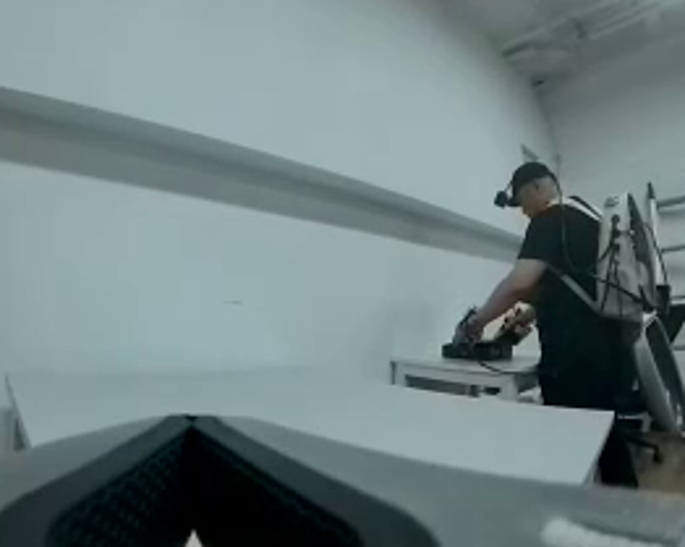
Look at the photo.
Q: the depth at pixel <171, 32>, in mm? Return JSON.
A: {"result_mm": 929}
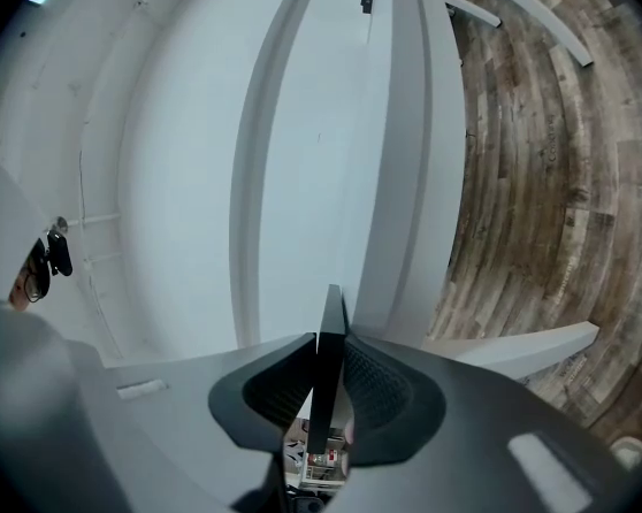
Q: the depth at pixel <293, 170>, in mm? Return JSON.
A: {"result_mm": 973}
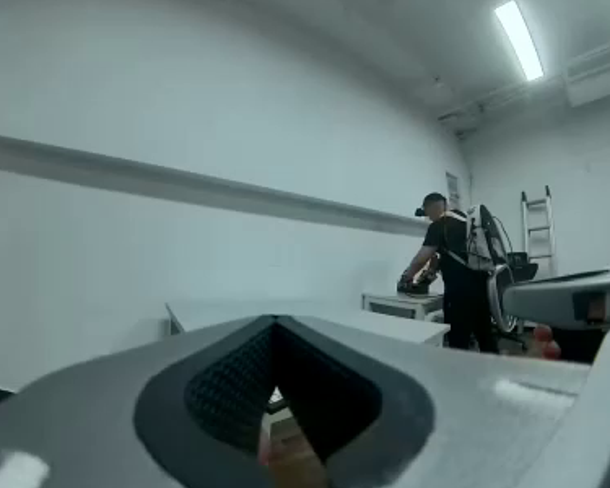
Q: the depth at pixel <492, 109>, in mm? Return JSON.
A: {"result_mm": 2250}
